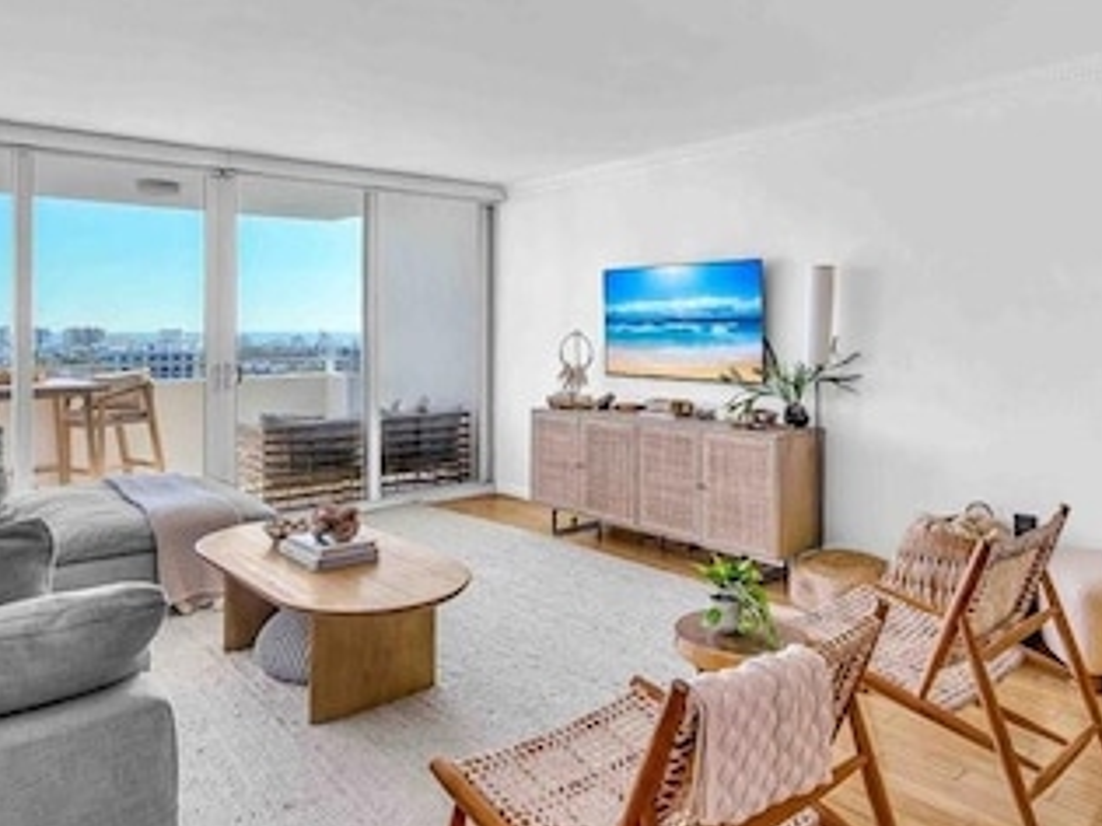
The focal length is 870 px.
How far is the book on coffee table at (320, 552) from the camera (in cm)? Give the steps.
Edges: (276, 549), (378, 555)
Actual size ≈ 37.7 cm
Size in the image = √((378 - 276)² + (555 - 549)²) = 102 px
Depth = focal length × actual size / size in the image = 870 × 37.7 / 102 = 321.6 cm
